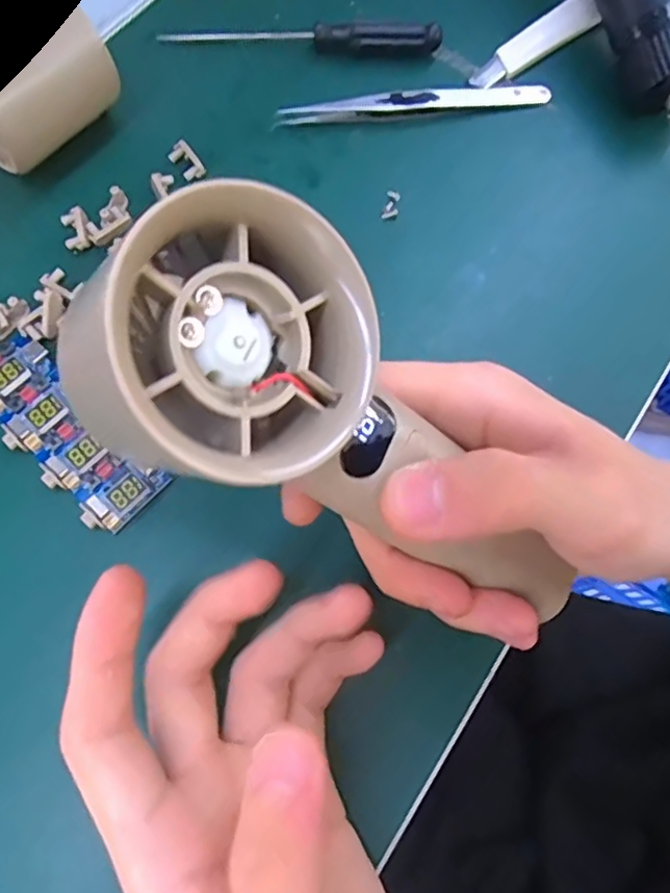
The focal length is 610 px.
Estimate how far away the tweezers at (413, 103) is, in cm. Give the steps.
Edge pixels: (275, 115), (550, 91)
Real size parallel to the image plane ≈ 12.8 cm
Apparent size = √((550 - 275)² + (115 - 91)²) = 276 px
Depth = focal length · real size / apparent size = 610 · 12.8 / 276 = 28.3 cm
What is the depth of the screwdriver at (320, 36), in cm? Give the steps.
Edge pixels: (159, 34), (442, 42)
Real size parallel to the image plane ≈ 13.5 cm
Apparent size = √((442 - 159)² + (42 - 34)²) = 283 px
Depth = focal length · real size / apparent size = 610 · 13.5 / 283 = 29.1 cm
